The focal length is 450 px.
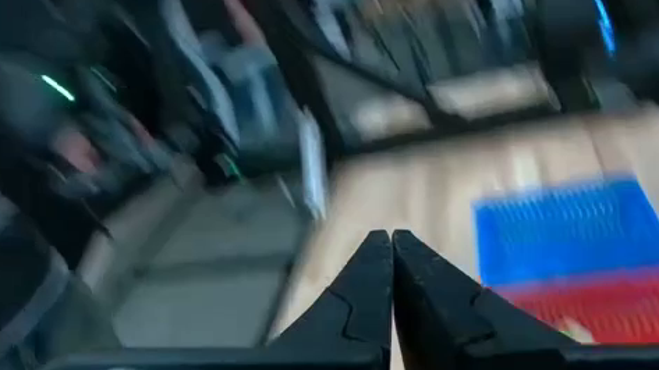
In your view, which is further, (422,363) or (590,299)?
(590,299)

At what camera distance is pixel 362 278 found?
0.258ft

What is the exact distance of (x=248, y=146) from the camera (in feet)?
3.007

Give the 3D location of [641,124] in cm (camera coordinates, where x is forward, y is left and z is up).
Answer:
(55.4, -40.0, 7.8)

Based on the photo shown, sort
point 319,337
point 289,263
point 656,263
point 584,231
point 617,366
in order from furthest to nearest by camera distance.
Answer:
point 289,263 > point 584,231 > point 656,263 > point 319,337 > point 617,366

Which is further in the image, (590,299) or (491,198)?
(491,198)

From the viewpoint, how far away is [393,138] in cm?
73.5

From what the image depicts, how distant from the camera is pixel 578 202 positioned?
44.0cm

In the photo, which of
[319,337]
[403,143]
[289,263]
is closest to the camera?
[319,337]

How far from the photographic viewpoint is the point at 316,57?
2.207ft

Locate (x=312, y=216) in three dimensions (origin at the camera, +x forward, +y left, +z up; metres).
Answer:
(0.684, 0.024, -0.047)

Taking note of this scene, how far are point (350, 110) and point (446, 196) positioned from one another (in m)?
0.225

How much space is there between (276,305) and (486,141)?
37.8 centimetres

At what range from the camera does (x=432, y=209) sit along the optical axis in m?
0.588

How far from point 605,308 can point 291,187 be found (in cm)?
53.2

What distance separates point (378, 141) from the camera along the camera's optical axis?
0.747 metres

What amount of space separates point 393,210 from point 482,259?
0.698 ft

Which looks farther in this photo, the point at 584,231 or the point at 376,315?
the point at 584,231

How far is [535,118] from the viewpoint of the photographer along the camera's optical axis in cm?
63.7

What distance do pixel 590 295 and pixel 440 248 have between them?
0.191 meters

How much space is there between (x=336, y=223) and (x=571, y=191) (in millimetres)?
315

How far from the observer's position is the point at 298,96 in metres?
0.701

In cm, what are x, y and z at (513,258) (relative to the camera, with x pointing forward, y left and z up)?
(46.4, -19.3, -7.7)
